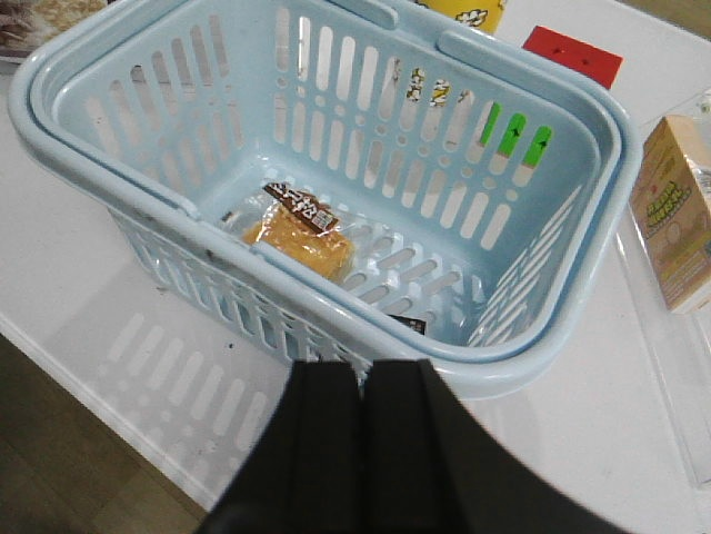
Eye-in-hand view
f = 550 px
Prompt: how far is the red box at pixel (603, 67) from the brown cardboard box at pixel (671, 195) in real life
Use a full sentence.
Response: The straight-line distance between the brown cardboard box at pixel (671, 195) and the red box at pixel (603, 67) is 5.3 inches.

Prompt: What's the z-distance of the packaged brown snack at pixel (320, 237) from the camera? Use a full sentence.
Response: The range from the camera to the packaged brown snack at pixel (320, 237) is 16.3 inches.

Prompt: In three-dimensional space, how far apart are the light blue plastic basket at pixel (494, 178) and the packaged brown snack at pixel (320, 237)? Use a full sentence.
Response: The Euclidean distance from the light blue plastic basket at pixel (494, 178) to the packaged brown snack at pixel (320, 237) measures 5.4 inches.

